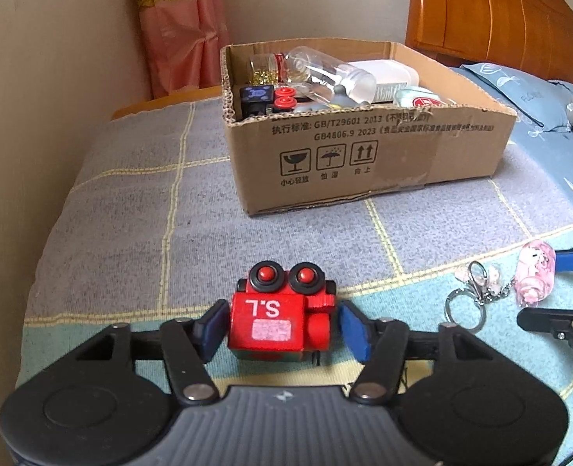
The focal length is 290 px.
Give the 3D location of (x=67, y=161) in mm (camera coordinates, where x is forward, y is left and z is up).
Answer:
(321, 314, 103)

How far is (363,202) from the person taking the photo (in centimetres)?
21.9

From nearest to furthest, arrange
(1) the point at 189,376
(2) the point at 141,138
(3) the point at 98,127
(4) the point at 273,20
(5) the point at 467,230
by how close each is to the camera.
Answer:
(1) the point at 189,376 → (5) the point at 467,230 → (2) the point at 141,138 → (3) the point at 98,127 → (4) the point at 273,20

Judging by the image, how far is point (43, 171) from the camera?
264mm

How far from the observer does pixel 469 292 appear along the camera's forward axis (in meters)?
0.165

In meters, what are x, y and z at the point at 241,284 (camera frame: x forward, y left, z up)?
(0.147, 0.023, -0.026)

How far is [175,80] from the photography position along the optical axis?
67.3 cm

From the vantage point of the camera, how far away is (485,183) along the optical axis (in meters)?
0.237

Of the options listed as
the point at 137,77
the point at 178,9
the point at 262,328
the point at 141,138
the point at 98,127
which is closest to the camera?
the point at 262,328

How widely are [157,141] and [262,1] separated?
0.865 metres

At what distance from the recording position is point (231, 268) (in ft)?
0.604

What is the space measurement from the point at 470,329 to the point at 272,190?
16.0 cm

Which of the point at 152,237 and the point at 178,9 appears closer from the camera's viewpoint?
the point at 152,237

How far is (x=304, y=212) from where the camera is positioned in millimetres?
213

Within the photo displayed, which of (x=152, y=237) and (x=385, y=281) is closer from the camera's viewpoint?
(x=385, y=281)

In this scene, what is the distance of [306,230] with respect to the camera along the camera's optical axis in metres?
0.202

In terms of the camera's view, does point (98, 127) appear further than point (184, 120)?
Yes

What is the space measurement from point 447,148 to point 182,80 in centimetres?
70.9

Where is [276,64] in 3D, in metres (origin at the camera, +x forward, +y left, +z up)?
(0.308, 0.012, 0.202)

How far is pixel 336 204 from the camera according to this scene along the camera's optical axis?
21.8cm

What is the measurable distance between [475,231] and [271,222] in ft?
0.535

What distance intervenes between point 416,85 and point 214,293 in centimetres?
31.0

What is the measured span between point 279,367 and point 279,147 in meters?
0.125
